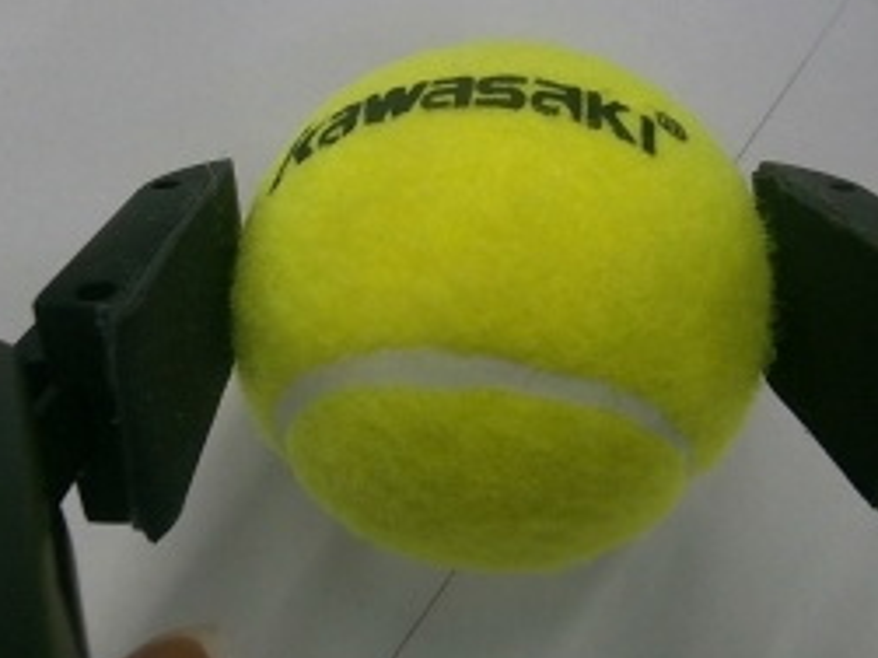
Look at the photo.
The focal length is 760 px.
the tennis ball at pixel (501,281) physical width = 6 centimetres.
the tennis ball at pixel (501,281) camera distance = 8 centimetres.
